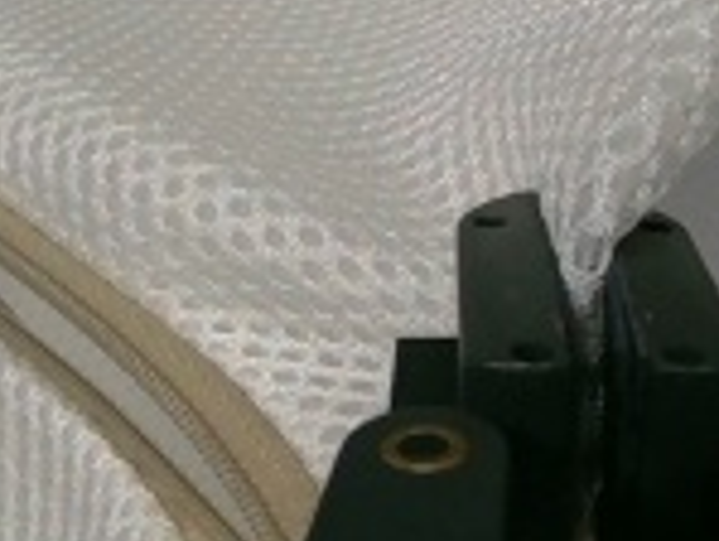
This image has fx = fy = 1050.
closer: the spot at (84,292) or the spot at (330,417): The spot at (330,417)
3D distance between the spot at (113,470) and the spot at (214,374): 1.9cm
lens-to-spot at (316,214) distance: 13.0cm
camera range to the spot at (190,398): 11.8cm
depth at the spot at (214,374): 11.8cm
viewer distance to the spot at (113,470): 12.6cm
